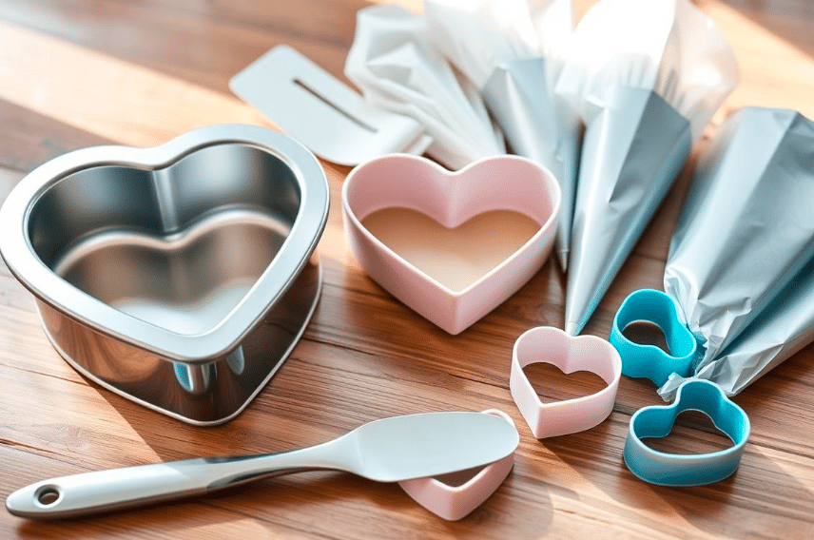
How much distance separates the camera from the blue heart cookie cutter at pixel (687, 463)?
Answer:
Approximately 27 in
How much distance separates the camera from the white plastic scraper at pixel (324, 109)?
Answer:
Approximately 35 in
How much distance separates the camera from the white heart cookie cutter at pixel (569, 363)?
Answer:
Approximately 29 in
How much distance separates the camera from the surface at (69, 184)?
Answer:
Approximately 30 in
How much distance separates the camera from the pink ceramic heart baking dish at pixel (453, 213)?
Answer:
Approximately 32 in
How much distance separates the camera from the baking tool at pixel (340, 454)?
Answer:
Approximately 27 in
